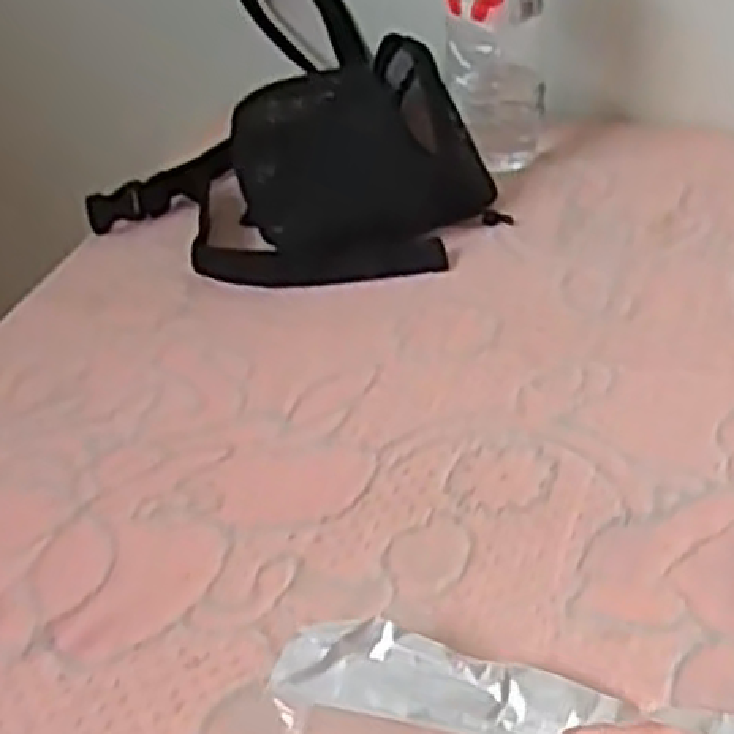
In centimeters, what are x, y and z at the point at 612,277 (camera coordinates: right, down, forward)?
(15.7, -5.6, 70.8)

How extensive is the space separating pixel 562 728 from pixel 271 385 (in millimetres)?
288

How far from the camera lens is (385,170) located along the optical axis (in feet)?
2.516

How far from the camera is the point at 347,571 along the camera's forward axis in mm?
522

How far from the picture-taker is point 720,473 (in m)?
0.549

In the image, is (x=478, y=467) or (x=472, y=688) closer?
(x=472, y=688)

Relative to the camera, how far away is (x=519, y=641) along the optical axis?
47.4 cm

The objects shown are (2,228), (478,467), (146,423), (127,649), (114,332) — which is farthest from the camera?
(2,228)

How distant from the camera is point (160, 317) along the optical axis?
28.11 inches

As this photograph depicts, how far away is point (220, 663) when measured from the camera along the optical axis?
0.482 m

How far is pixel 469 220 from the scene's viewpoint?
0.773 meters

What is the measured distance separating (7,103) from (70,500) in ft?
2.191

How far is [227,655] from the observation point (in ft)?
1.594

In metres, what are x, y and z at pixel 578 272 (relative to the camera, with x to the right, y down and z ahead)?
(0.137, -0.059, 0.718)

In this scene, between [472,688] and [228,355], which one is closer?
[472,688]

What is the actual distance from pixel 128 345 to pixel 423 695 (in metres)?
0.330

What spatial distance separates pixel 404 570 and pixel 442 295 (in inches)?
9.34

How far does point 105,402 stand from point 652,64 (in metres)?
0.488

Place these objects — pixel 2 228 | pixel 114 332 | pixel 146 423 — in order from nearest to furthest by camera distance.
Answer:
pixel 146 423, pixel 114 332, pixel 2 228

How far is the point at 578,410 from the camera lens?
1.979 ft

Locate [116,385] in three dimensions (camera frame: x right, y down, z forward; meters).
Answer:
(-0.141, 0.013, 0.661)

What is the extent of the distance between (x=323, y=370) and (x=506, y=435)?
12.1cm

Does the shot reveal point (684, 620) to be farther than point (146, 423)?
No
